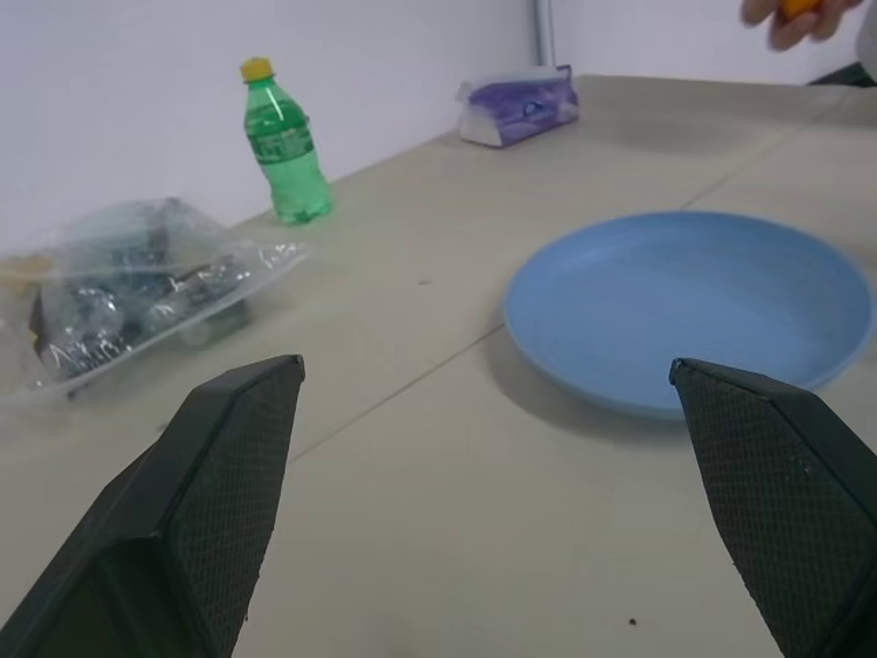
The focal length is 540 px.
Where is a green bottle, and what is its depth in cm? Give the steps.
Pixel: (276, 124)
Opposite edges: (254, 150), (309, 129)
Size in pixels = √((309 − 254)² + (150 − 129)²) = 59 px
Real size ≈ 6.0 cm
Distance from the camera = focal length × real size / size in pixels = 540 × 6.0 / 59 = 54.9 cm
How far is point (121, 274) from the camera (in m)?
0.408
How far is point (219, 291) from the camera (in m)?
0.391
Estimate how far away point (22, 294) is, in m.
0.429
